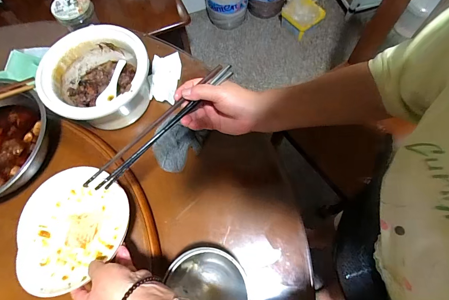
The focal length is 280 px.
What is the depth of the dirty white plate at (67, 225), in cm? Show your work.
Edge pixels: (70, 168), (70, 293)
Real size ≈ 20.2 cm
Size in pixels = 293 - 168 = 125 px
Depth = focal length · real size / size in pixels = 280 · 20.2 / 125 = 45.2 cm
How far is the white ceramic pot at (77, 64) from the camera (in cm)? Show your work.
Edge pixels: (35, 77), (148, 77)
Real size ≈ 24.2 cm
Size in pixels = 148 - 35 = 113 px
Depth = focal length · real size / size in pixels = 280 · 24.2 / 113 = 60.0 cm
